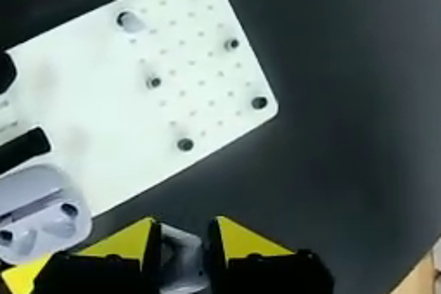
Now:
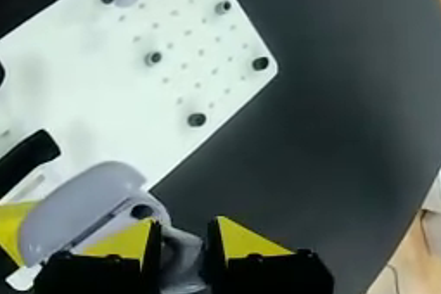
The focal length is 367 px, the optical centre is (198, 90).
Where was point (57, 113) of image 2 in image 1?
[61, 115]
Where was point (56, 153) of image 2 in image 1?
[47, 149]
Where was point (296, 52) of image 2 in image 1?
[301, 95]
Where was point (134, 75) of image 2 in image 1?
[133, 94]
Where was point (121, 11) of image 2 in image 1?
[132, 35]
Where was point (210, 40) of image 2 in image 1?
[212, 73]
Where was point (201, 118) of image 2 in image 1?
[189, 144]
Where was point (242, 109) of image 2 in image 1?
[235, 142]
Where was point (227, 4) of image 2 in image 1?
[235, 42]
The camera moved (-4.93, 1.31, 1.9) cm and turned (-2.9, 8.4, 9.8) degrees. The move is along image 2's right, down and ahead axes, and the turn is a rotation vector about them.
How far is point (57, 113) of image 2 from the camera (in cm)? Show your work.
In image 1: (61, 115)
Lens distortion: too large to triangulate
Depth by eye ≈ 25.1 cm
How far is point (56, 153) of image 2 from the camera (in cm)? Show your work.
In image 1: (47, 149)
Lens distortion: too large to triangulate
Depth by eye ≈ 21.5 cm
